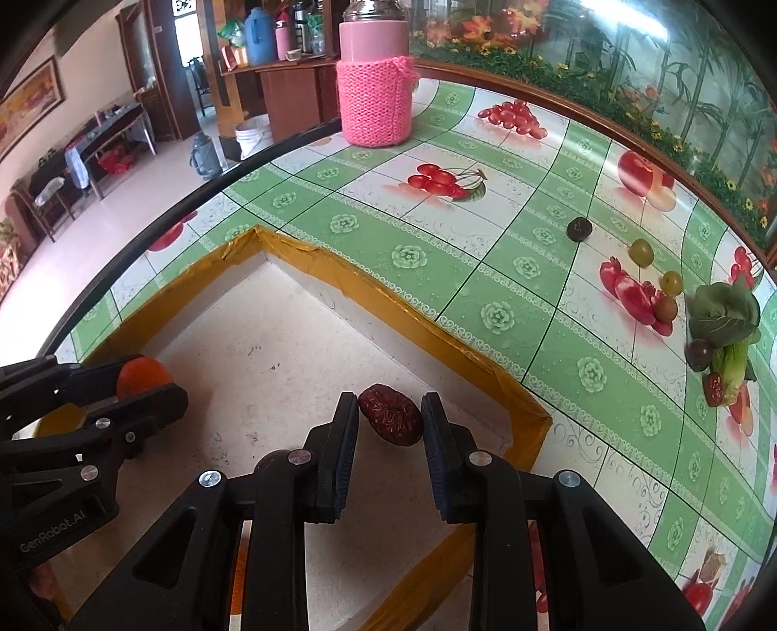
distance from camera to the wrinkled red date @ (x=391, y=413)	114 millimeters
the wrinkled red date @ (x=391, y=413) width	20 millimeters
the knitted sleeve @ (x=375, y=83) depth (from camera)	209 millimeters
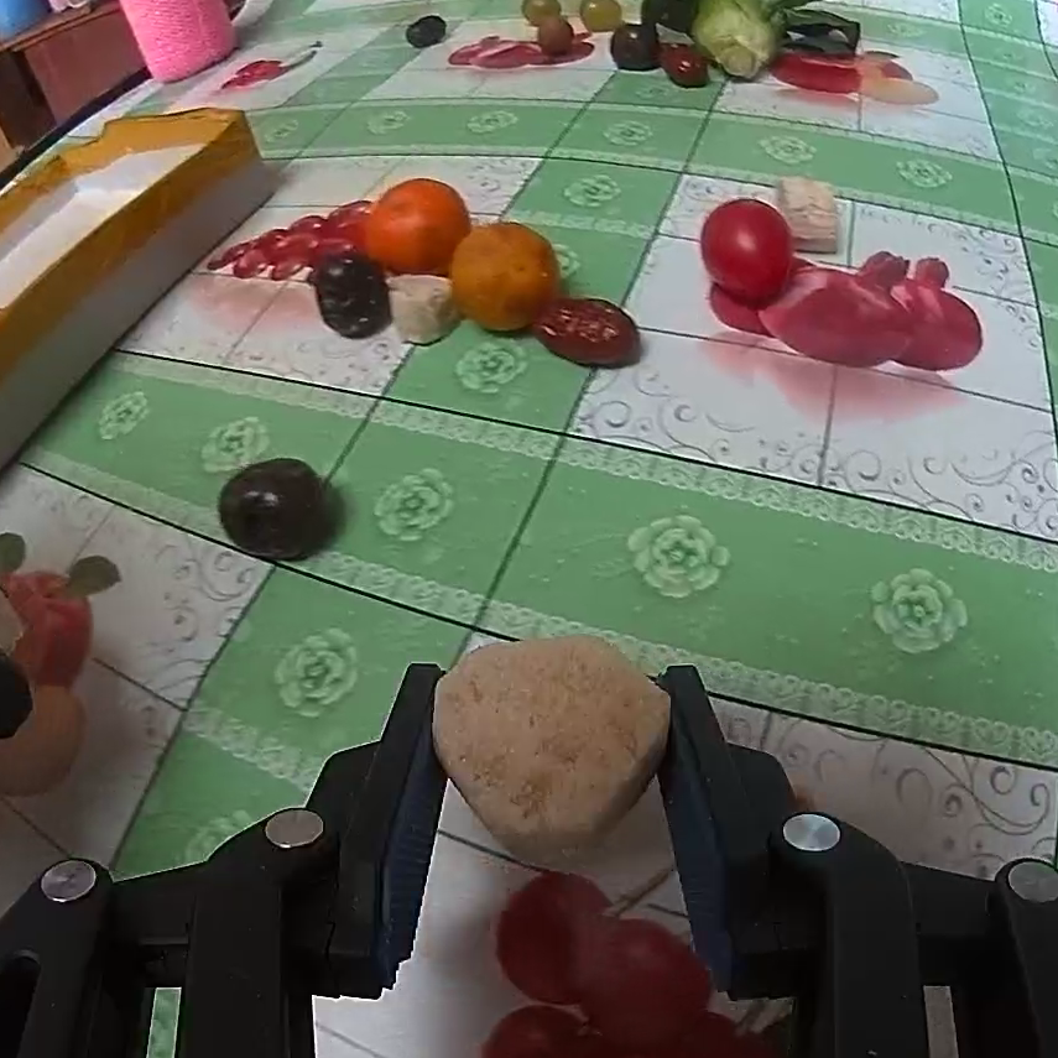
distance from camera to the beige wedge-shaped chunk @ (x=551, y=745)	93 millimeters
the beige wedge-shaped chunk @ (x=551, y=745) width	29 millimeters
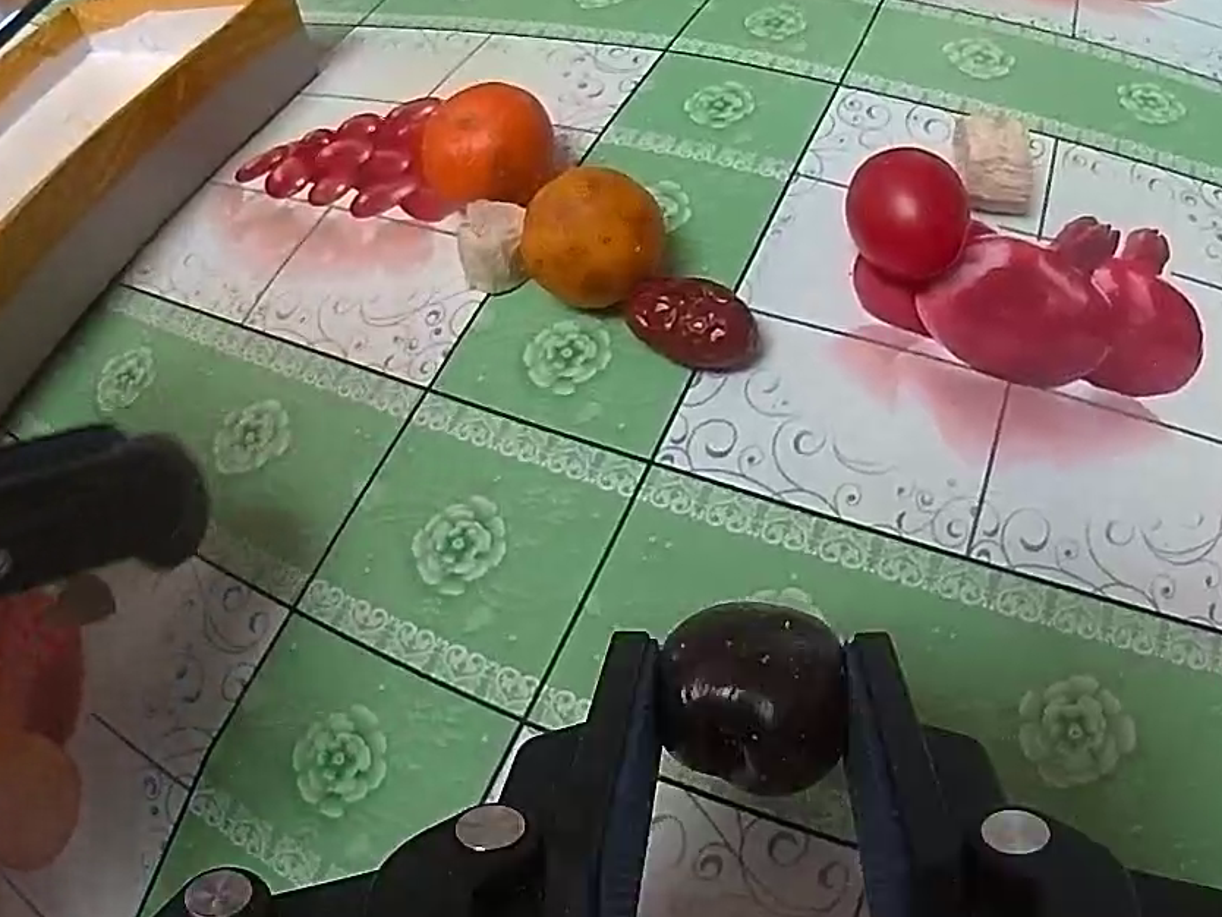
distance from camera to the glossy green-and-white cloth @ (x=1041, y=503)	174 millimeters
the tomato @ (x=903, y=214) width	29 millimeters
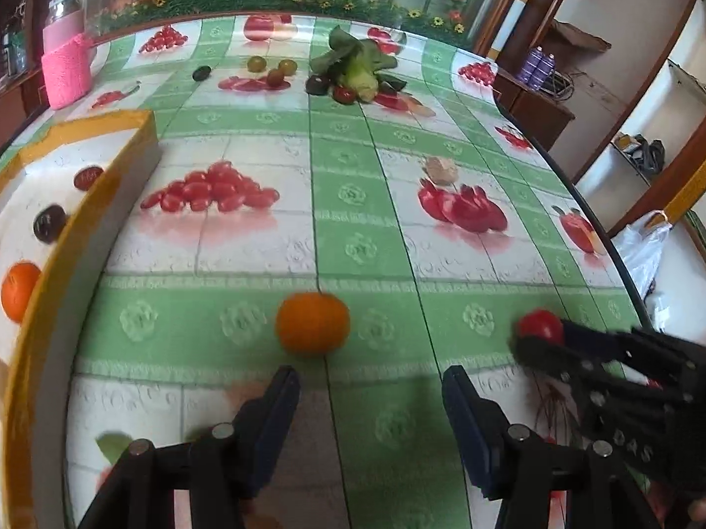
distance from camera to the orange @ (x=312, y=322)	117 millimeters
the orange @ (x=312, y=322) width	32 millimeters
